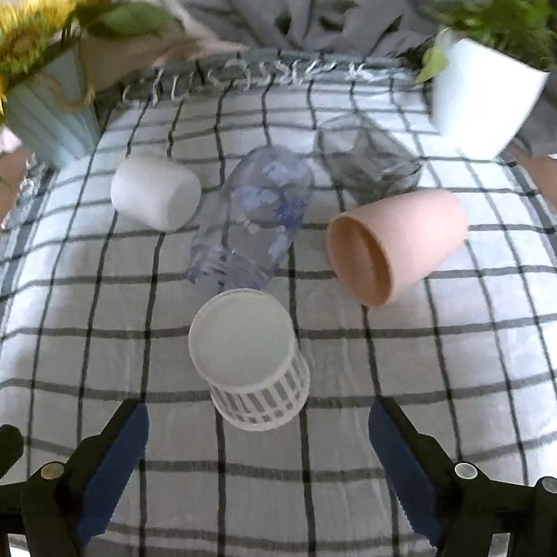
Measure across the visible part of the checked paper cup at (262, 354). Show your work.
Actual size ≈ 4.9 cm
Opposite edges: (201, 377), (297, 342)
Size in the image = √((297 − 201)² + (377 − 342)²) = 102 px
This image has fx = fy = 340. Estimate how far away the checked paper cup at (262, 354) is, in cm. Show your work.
Distance = focal length × actual size ÷ size in the image = 340 × 4.9 ÷ 102 = 16.3 cm
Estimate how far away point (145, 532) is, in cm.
19.9
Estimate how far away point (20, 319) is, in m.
0.288
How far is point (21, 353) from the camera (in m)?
0.271
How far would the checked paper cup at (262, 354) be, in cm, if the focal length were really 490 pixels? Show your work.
Distance = focal length × actual size ÷ size in the image = 490 × 4.9 ÷ 102 = 23.5 cm
